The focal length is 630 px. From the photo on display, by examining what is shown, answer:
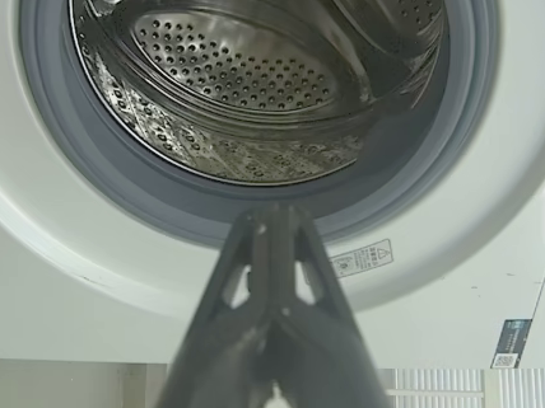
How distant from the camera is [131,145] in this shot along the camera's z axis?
533 millimetres

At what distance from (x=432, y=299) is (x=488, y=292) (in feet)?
0.162

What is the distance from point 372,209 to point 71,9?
11.28 inches

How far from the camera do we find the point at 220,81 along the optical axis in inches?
20.58

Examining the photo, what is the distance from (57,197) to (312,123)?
0.225m

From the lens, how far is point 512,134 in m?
0.476

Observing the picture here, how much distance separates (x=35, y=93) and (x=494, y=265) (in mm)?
400

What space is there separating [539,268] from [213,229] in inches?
11.22

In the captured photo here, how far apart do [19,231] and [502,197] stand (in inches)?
16.02

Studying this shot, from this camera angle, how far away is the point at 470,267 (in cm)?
53.6

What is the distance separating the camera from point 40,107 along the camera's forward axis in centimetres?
48.6

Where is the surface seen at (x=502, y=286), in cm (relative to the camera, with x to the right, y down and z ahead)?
(20.1, 7.3, 54.7)

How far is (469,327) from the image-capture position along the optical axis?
1.893 feet

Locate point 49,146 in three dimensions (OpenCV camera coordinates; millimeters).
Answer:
(-182, -47, 508)

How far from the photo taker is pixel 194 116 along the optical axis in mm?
533

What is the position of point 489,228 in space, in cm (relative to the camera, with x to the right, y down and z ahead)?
(18.1, 2.0, 52.1)

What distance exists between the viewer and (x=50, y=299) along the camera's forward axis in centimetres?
58.1

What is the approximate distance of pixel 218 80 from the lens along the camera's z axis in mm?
522
